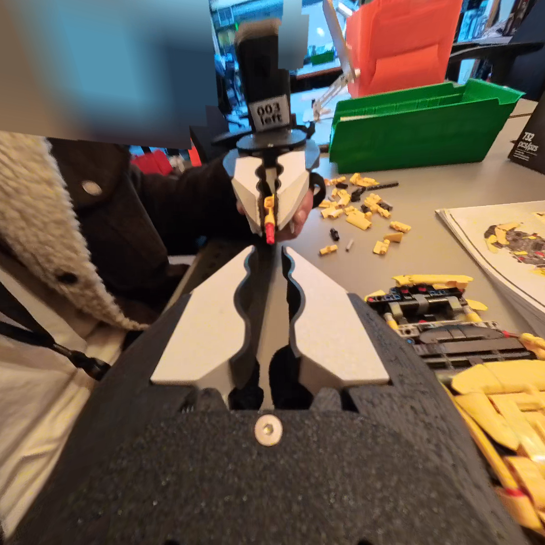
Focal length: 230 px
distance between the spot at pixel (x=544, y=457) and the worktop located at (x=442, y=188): 40.2 cm
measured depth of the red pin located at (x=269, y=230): 15.0 cm
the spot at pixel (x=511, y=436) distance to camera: 10.1 cm
